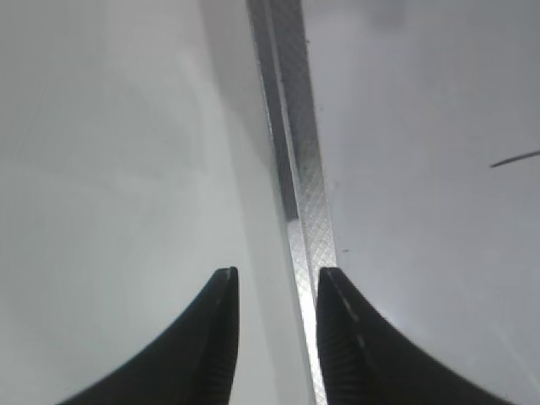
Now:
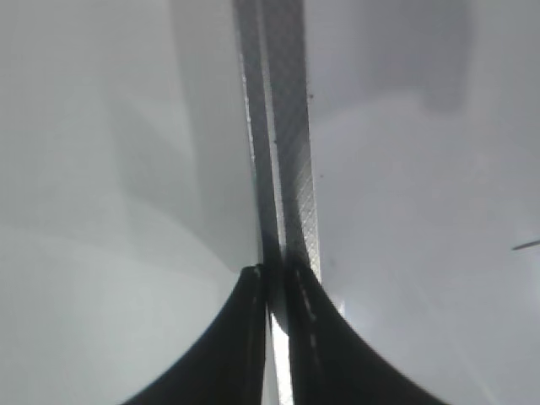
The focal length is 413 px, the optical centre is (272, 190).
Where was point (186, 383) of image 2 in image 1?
on the gripper
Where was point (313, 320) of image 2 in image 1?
on the gripper
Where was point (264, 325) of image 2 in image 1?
on the gripper
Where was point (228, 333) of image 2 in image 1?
on the gripper
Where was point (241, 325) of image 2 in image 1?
on the gripper
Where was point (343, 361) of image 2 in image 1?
on the gripper
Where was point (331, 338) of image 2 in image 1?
on the gripper
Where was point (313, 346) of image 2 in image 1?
on the gripper
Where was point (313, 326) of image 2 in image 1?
on the gripper
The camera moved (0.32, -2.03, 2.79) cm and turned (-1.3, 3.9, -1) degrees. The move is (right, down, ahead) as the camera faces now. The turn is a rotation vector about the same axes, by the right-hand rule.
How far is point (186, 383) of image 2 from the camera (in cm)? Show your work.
In image 1: it moves with the camera, so can't triangulate
Depth ≈ 6.6 cm
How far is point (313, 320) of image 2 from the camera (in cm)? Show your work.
In image 1: it moves with the camera, so can't triangulate
Depth ≈ 8.7 cm
